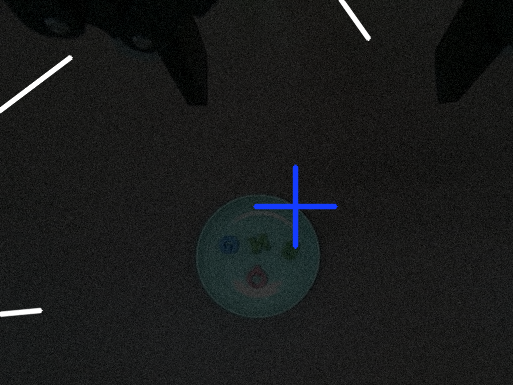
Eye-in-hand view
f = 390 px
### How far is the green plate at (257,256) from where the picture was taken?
63.8 centimeters

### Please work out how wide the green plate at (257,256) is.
20.1 centimeters

